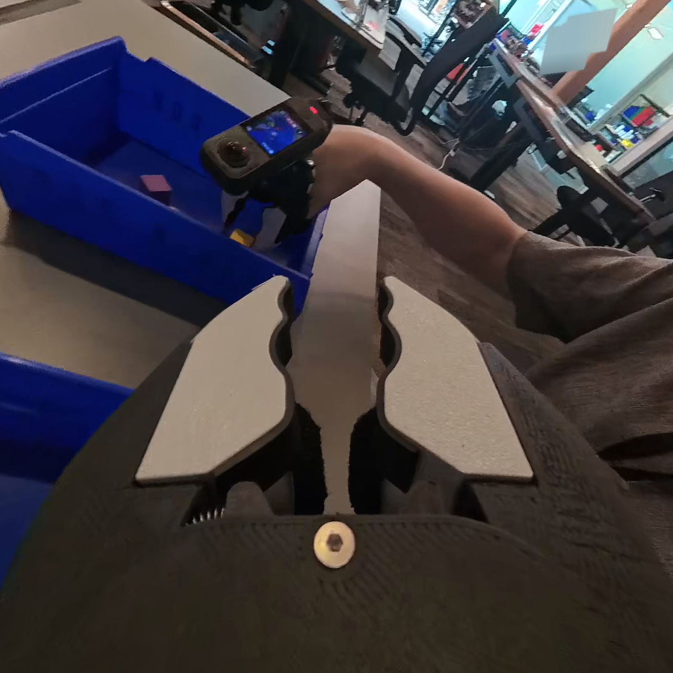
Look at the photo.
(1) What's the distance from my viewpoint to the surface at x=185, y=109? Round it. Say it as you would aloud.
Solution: forty centimetres
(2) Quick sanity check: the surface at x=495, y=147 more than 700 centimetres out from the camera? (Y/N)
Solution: N
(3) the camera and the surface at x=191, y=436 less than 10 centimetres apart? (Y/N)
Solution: Y
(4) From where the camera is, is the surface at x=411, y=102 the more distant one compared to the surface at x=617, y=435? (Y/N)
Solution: Y
